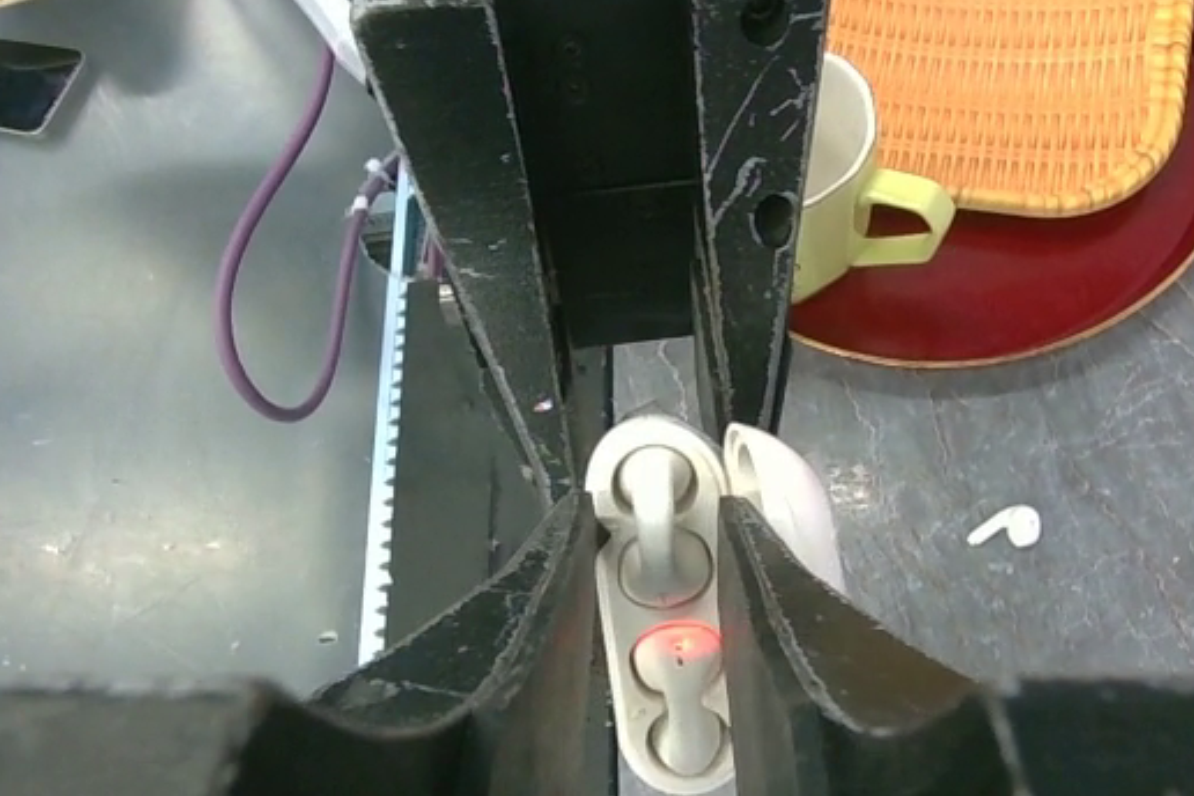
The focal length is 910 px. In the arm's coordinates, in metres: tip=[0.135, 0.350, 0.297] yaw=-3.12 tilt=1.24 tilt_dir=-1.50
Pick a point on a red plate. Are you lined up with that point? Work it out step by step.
Red plate: at (1014, 288)
Where the gripper would land if lowered vertically: (657, 521)
Error right in the image ≈ 0.131 m
Error up in the image ≈ 0.174 m
Image right, in the arm's axes = (cos(yaw), sin(yaw)) = (cos(-3.12), sin(-3.12)) = (-1.000, -0.022)
Image up, in the arm's axes = (-sin(yaw), cos(yaw)) = (0.022, -1.000)
Move = error right · image right + error up · image up = 0.131 · (-1.000, -0.022) + 0.174 · (0.022, -1.000) = (-0.127, -0.177) m
New position = tip + move = (0.135, 0.350) + (-0.127, -0.177) = (0.008, 0.173) m
Distance to move = √((-0.127)² + (-0.177)²) = 0.218 m
Lined up (within 0.02 m)? 0.218 ≥ 0.02, so no
